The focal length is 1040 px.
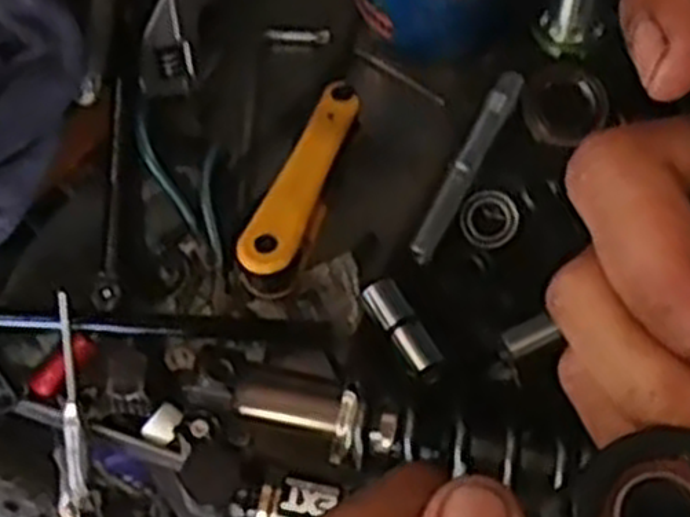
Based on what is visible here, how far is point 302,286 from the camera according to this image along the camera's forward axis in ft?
1.866

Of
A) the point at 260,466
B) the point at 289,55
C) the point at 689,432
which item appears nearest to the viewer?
the point at 689,432

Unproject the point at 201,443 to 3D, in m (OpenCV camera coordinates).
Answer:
(-0.068, 0.088, 0.488)

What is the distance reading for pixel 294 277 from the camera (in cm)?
56.9

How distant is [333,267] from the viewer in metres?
0.573

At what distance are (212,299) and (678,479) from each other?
38.7 centimetres

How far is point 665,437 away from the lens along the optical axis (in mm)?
207

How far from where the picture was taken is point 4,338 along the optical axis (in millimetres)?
524

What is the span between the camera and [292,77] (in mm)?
647

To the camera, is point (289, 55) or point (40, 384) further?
point (289, 55)

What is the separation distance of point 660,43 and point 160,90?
452 mm

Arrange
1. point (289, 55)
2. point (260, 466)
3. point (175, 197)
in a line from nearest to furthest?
point (260, 466), point (175, 197), point (289, 55)

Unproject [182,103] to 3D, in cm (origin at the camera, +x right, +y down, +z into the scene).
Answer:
(-9.5, -9.0, 61.9)

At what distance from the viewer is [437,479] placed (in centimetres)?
23.0

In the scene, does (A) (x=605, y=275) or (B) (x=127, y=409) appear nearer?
(A) (x=605, y=275)

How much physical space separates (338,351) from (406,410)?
0.076 m

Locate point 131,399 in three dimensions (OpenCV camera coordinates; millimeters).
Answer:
(-107, 71, 521)

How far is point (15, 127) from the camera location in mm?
515

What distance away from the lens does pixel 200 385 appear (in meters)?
0.490

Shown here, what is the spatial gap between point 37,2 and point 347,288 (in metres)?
0.213

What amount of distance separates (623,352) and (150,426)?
1.168 feet

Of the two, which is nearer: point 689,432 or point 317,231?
point 689,432

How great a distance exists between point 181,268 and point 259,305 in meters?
0.049
